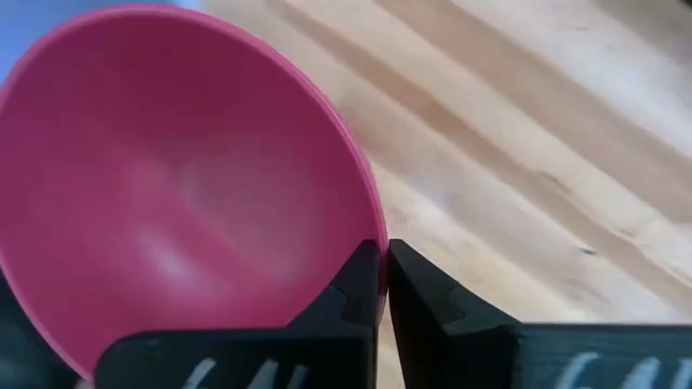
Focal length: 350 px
Please report the distance between the lens and the spot at (619, 165). Use centimeters. Leave out the unit.
23.0
How far off is the spot at (541, 281) from whoever took this picture (centimeters)? Leave out the unit.
26.0
From the camera's viewpoint, is the spot at (149, 250) closer in than the spot at (664, 126)? Reply YES or NO.
YES
Tell me the distance from the viewpoint to the spot at (430, 160). Use centimeters. Leave out the unit.
25.3
